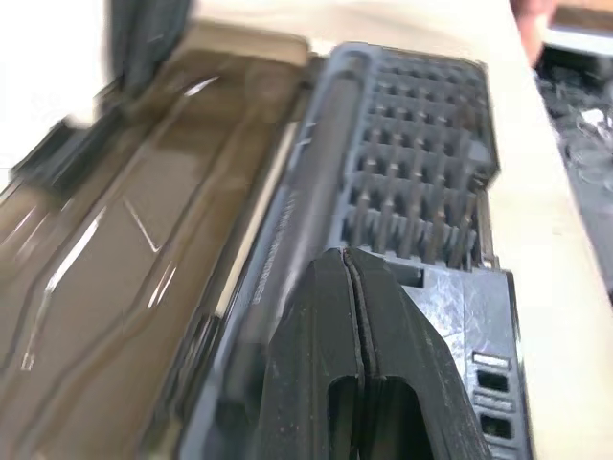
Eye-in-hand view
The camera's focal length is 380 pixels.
Prompt: Tell me the distance from the camera to point column 37, row 237. Answer in cm.
Response: 13.2

Prompt: Point to any case.
Response: column 450, row 287

Prompt: i need the depth for point column 378, row 221
Answer in cm.
Response: 14.1

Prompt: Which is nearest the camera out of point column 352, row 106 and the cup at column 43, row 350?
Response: Can't see any cup

